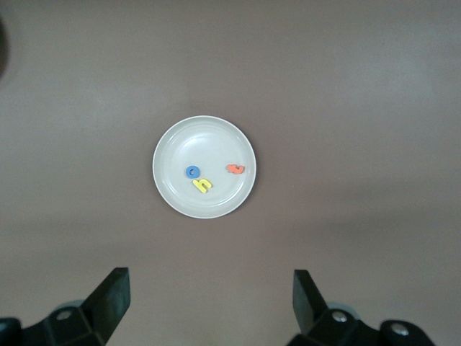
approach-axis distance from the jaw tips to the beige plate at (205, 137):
39.2cm.
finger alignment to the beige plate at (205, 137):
3.7cm to the left, 8.7cm up.
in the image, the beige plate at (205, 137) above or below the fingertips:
Above.
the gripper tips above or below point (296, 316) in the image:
Above.
